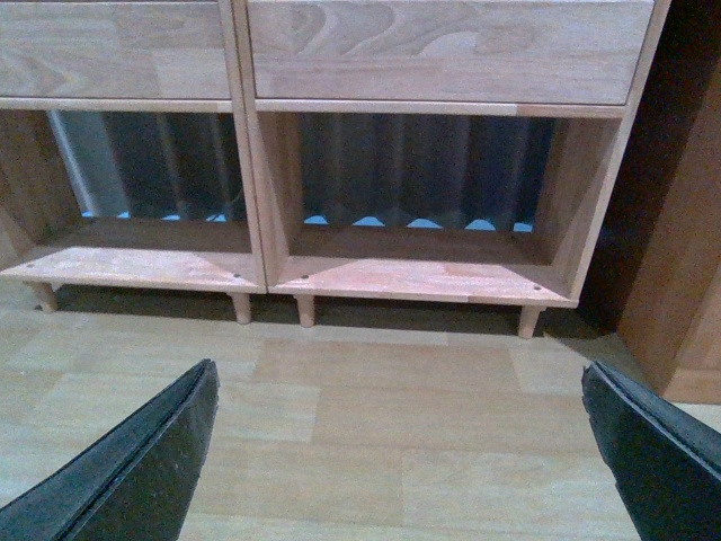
**If I'm looking through this camera, how far away is point (448,441)? Use centimeters. A rough figure will do. Digits only.**
72

**whats closer to the camera point (461,425) or point (58,338)**
point (461,425)

**Range to point (364,471)? Use centimeters. A rough figure will do. Digits only.**
68

**I want the one farther from the camera, point (12,268) or point (344,414).**
point (12,268)

**How far away does point (508,419) sit from the point where this was shot? Use centimeters. A rough figure will do. Digits only.**
76

**Tell me how far it is between point (344,414) and point (58,338). Use centimeters. A rough figure will do. Digits only.**
61

